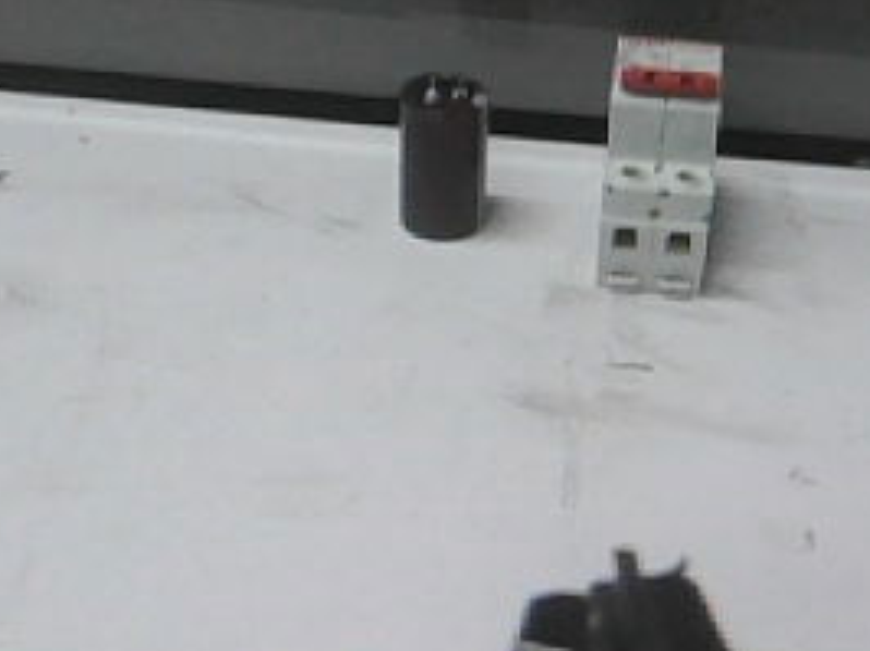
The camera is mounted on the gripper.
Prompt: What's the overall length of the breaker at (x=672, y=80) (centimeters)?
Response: Maybe 8.3cm.

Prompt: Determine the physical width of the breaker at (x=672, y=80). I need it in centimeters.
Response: Looks like 3.5cm.

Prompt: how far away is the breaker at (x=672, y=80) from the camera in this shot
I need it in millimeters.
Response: The depth is 505mm.

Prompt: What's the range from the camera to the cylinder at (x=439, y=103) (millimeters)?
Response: 524mm, roughly.

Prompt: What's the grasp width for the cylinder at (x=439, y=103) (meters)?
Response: Looks like 0.027m.

